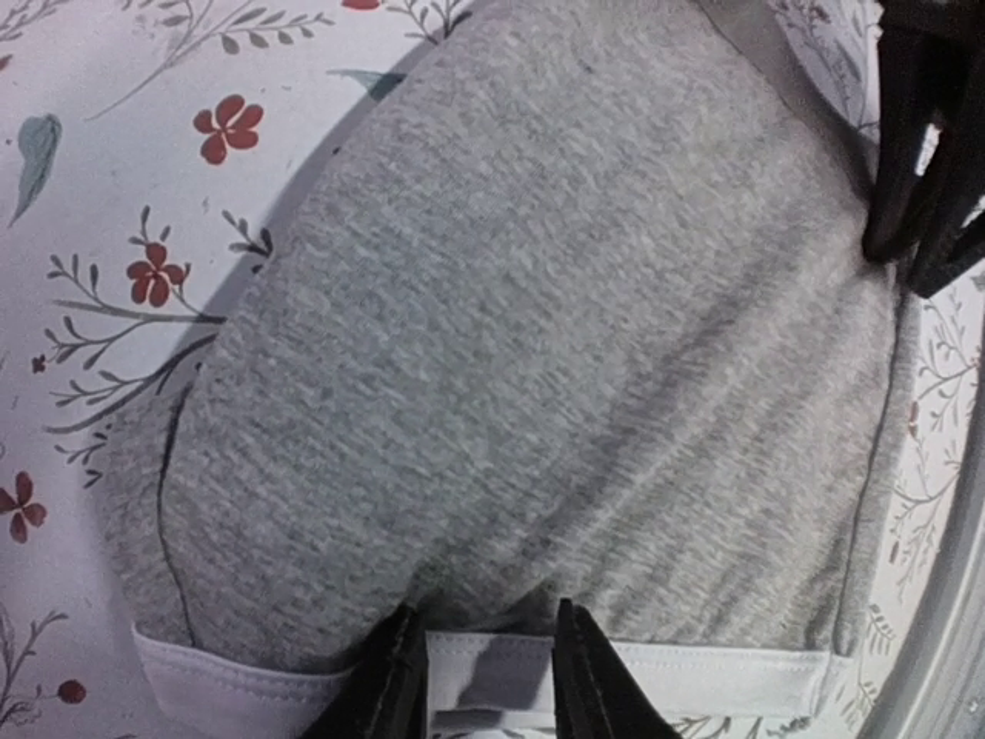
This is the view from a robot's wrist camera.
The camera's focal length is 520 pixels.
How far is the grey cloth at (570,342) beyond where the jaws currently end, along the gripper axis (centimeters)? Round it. Approx. 4 cm
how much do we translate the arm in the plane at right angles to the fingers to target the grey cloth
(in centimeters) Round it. Right by 2 cm and up by 4 cm
